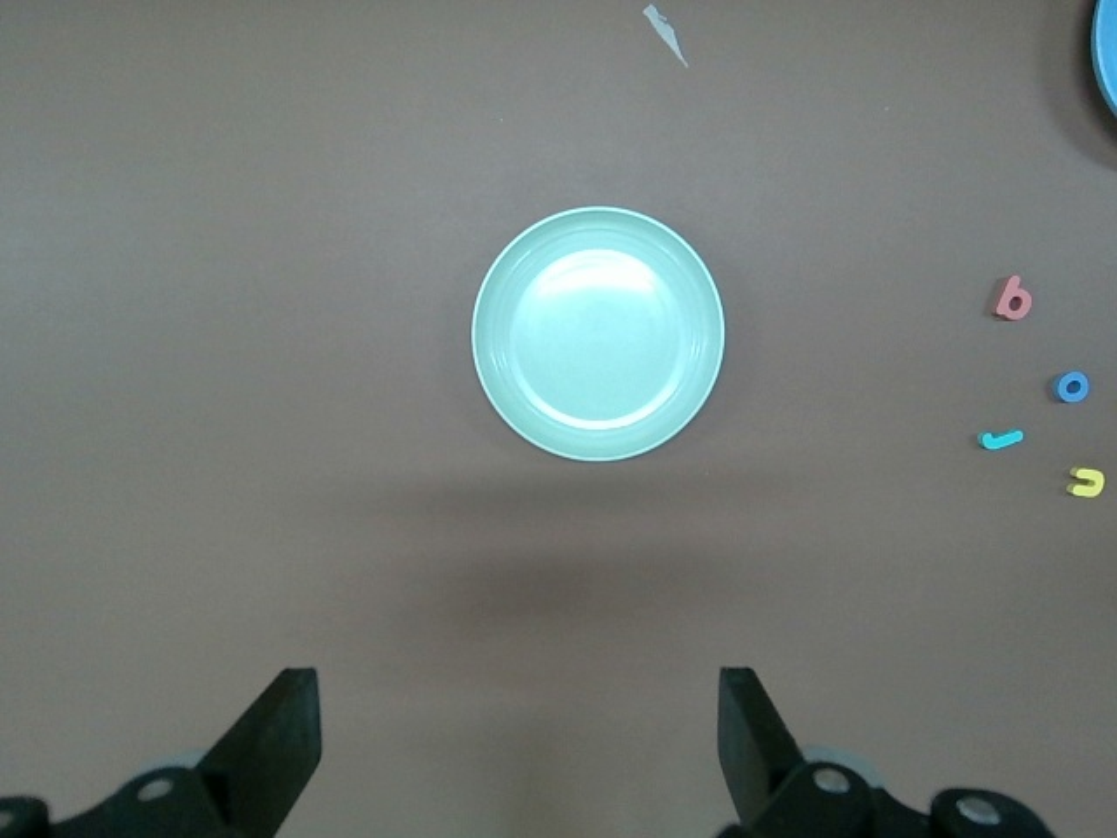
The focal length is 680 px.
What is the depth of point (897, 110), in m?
0.53
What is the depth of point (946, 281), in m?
0.54
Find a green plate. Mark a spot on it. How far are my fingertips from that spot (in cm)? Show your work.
Where the fingertips would meet: at (521, 682), depth ~ 16.4 cm
Green plate: at (597, 330), depth ~ 55.0 cm
Ahead = object depth - fingertip depth = 55.0 - 16.4 = 38.6 cm
Right of the fingertips ~ 3.8 cm
Down from the fingertips ~ -14.0 cm
Straight-line distance = sqrt(ahead**2 + right**2 + down**2) = sqrt(38.6**2 + 3.8**2 + (-14.0)**2) = 41.2 cm
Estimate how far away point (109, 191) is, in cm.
54.4
